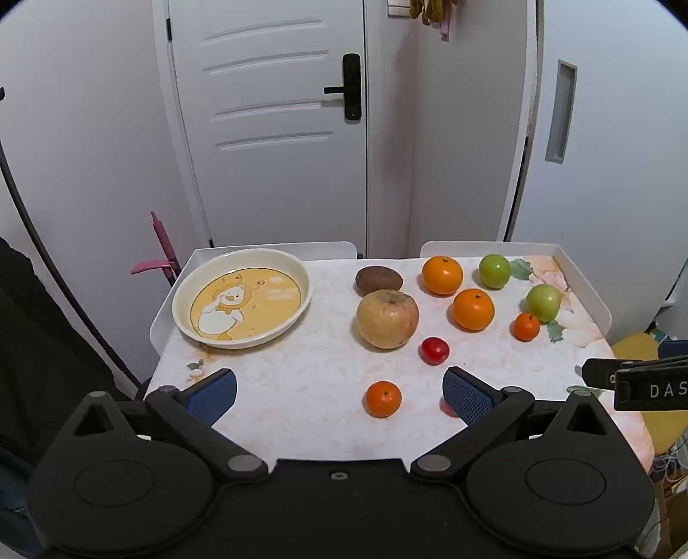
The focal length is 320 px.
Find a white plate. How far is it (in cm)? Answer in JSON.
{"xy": [268, 259], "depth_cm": 49.2}
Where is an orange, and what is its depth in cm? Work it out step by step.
Location: (443, 274)
Edge pixels: (442, 256), (442, 295)
Size in the image = 295 - 256 = 39 px
Actual size ≈ 5.5 cm
Distance from the camera = focal length · actual size / size in the image = 320 · 5.5 / 39 = 45.1 cm
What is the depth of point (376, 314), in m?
0.348
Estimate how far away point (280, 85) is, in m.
1.004
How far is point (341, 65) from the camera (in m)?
0.956
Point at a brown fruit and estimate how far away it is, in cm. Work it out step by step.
Location: (373, 278)
Edge pixels: (355, 282), (400, 276)
Size in the image = √((400 - 355)² + (282 - 276)²) = 45 px
Actual size ≈ 6.4 cm
Distance from the camera = focal length · actual size / size in the image = 320 · 6.4 / 45 = 45.5 cm
